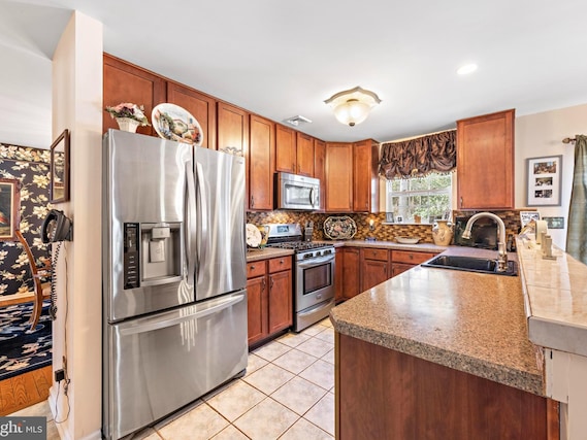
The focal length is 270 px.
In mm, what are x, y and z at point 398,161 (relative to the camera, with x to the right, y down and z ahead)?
(1516, -842, 3774)

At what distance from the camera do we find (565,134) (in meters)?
2.66

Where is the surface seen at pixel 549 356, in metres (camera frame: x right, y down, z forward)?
(0.51, 0.27, 0.51)

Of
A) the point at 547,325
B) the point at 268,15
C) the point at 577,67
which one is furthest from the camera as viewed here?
the point at 577,67

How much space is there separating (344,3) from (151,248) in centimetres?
180

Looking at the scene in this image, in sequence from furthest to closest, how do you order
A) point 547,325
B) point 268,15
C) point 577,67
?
point 577,67, point 268,15, point 547,325

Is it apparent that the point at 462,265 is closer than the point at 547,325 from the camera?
No

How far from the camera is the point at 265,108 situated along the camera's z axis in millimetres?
2854

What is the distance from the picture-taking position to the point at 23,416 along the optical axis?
71.7 inches

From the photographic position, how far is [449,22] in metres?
1.55

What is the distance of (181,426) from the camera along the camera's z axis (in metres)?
1.71

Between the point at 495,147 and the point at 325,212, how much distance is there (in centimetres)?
225

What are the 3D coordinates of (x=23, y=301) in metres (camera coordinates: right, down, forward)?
(-4.15, 1.26, 4.34)

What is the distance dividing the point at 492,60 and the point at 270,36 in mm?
1620

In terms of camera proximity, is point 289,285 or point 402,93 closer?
point 402,93

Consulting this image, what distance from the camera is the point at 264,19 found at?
5.22 ft

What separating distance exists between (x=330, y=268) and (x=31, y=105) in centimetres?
371

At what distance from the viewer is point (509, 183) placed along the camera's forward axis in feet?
8.97

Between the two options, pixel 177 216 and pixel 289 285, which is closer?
pixel 177 216

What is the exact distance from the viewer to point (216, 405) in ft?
6.18

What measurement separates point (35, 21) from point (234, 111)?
1.46 metres

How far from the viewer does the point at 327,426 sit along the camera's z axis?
1657 mm

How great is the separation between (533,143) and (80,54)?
13.3ft
